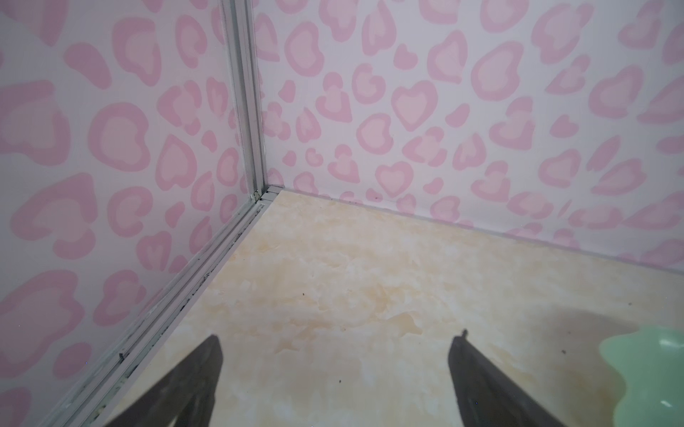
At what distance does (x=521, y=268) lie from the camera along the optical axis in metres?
0.392

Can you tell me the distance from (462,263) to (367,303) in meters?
0.182

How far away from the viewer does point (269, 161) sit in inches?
21.11

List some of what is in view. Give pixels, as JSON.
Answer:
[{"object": "fruit bowl", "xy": [647, 369]}]

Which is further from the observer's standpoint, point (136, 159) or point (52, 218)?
point (136, 159)

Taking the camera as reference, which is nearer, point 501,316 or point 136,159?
point 136,159

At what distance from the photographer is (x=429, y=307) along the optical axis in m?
0.325

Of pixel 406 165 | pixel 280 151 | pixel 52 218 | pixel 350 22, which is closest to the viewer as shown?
pixel 52 218

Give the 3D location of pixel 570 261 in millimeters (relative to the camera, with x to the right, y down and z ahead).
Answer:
(409, 78, 414)

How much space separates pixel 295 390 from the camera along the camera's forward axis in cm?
24.2

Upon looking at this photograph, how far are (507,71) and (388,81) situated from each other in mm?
174

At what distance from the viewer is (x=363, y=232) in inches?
17.04

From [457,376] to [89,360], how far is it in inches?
15.50

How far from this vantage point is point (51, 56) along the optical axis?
0.205 metres

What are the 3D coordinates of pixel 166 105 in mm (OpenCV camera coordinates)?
(-222, -132, 317)

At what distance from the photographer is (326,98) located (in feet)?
1.432

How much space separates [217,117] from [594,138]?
1.994 ft

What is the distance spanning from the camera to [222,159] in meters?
0.442
